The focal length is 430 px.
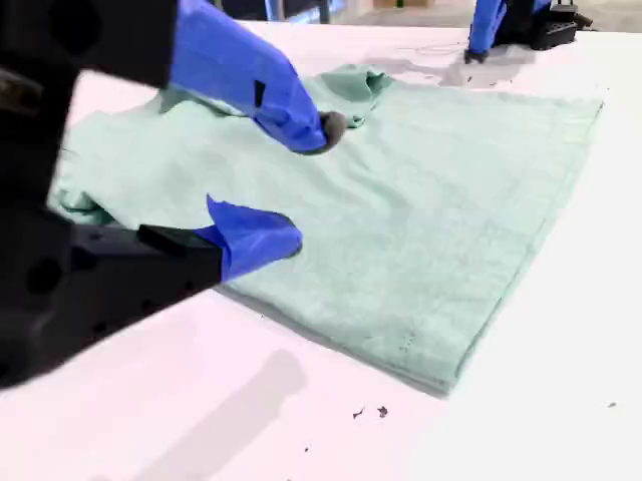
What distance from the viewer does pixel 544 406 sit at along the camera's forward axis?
0.478 ft

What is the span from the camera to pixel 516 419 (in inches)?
5.61

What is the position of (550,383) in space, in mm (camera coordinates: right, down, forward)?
(71, 58, 152)

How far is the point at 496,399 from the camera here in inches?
5.85

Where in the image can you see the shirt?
(421, 220)

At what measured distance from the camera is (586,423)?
0.140 metres

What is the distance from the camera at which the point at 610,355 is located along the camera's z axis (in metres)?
0.160

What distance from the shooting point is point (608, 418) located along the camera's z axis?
141 mm

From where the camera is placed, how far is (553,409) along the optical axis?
145 millimetres

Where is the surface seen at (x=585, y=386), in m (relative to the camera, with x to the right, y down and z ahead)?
(0.082, 0.058, 0.150)

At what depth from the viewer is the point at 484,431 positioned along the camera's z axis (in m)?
0.140
